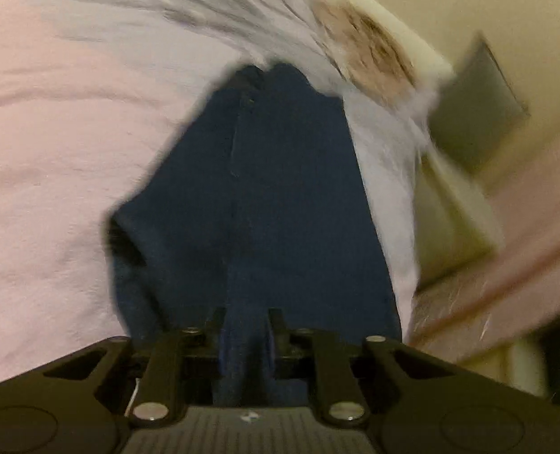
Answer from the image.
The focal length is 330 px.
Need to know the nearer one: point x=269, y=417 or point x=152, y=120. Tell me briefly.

That would be point x=269, y=417.

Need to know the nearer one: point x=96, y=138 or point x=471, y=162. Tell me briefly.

That would be point x=96, y=138.

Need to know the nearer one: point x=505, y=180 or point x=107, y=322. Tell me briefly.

That would be point x=107, y=322.

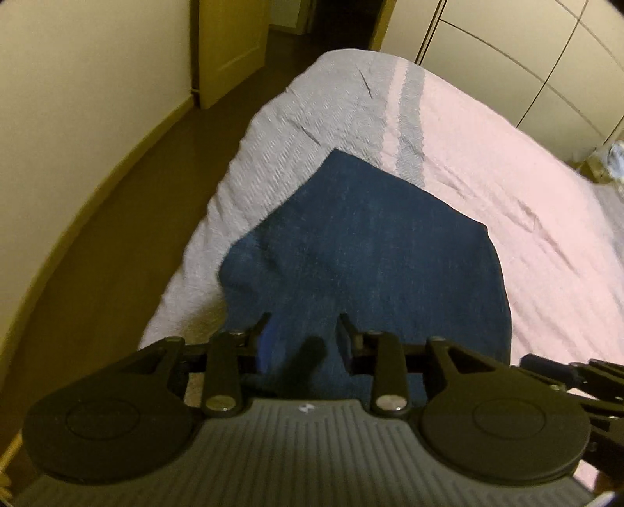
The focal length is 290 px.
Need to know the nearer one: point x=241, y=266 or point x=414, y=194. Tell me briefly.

That would be point x=241, y=266.

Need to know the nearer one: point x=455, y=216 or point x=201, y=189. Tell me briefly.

That would be point x=455, y=216.

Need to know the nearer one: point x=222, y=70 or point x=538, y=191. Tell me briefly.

That would be point x=538, y=191.

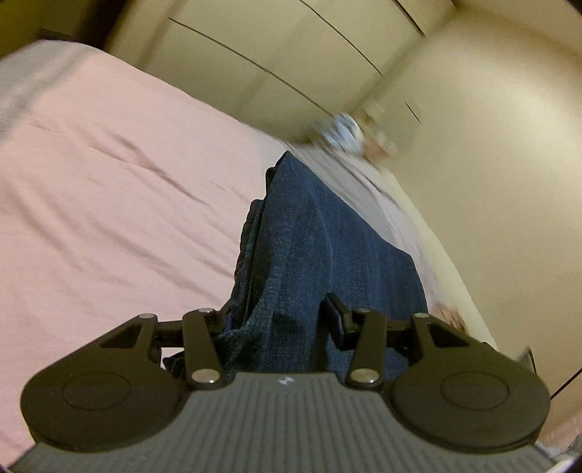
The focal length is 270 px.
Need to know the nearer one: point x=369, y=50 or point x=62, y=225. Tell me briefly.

That would be point x=62, y=225.

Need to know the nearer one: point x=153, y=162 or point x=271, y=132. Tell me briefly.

That would be point x=153, y=162.

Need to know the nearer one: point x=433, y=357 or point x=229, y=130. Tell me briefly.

That would be point x=433, y=357.

